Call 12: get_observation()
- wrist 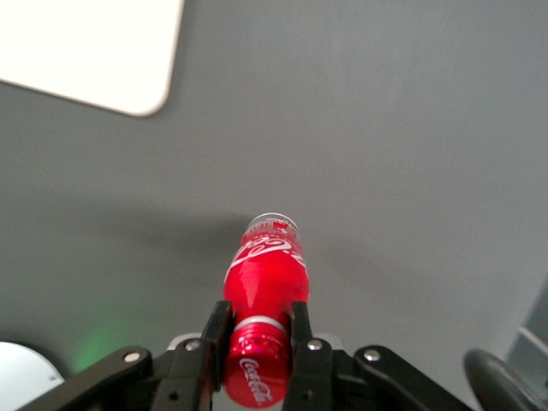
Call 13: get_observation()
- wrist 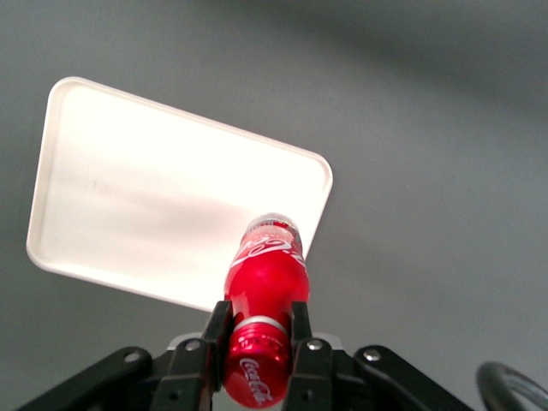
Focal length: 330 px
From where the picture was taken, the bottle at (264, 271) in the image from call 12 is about 16.1 centimetres away.
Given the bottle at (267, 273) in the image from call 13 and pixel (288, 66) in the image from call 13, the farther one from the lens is pixel (288, 66) in the image from call 13.
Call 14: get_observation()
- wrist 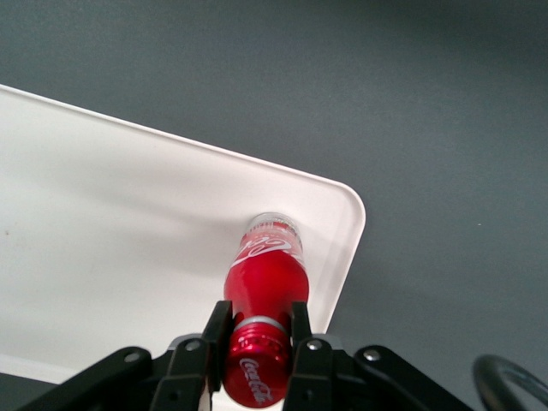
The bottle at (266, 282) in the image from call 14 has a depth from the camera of 15.4 centimetres.
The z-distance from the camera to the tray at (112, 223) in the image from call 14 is 29.1 centimetres.
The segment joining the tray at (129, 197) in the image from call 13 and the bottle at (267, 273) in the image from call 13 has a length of 34.9 centimetres.
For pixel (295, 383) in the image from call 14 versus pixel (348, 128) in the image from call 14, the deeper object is pixel (348, 128) in the image from call 14.
